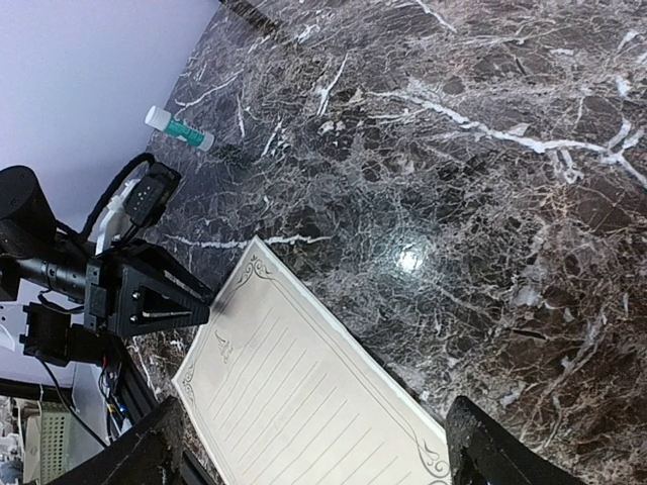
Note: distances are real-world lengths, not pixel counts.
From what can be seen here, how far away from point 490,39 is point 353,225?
0.169m

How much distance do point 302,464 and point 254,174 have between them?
255 mm

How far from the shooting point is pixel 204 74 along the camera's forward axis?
1.700 feet

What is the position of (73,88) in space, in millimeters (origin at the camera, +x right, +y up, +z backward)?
(-467, 301, -514)

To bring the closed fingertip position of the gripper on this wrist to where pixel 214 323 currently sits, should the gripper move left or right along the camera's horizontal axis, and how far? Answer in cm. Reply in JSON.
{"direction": "left", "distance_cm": 9.2}

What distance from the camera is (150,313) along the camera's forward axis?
0.266 m

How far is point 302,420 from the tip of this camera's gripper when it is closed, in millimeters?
141

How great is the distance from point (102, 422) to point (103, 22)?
75.1 centimetres

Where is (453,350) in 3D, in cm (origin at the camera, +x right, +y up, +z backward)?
(7.4, -5.6, -16.8)

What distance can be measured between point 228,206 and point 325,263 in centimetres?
14.8

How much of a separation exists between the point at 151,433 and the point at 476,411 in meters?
0.086

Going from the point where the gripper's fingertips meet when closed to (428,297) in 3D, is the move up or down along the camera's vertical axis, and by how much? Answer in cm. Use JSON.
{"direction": "up", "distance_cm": 2.2}

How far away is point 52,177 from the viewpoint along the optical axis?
527 millimetres

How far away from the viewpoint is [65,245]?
0.258m

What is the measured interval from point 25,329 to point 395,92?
1.776 ft

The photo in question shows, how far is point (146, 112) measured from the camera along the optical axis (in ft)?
2.070

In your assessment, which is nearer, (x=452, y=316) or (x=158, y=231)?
(x=452, y=316)

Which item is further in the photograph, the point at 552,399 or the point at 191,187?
the point at 191,187

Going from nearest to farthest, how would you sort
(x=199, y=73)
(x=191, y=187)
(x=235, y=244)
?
1. (x=235, y=244)
2. (x=191, y=187)
3. (x=199, y=73)

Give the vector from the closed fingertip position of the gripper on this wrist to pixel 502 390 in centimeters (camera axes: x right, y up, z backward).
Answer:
(9.3, -2.1, -5.1)

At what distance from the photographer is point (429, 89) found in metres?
0.220

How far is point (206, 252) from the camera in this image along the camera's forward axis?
13.72 inches

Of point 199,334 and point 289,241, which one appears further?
point 199,334

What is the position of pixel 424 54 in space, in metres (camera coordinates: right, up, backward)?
(0.084, 0.145, -0.230)

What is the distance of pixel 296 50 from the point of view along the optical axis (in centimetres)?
34.8

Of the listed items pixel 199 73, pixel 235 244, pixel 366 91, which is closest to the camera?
pixel 366 91

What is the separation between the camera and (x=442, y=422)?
159 mm
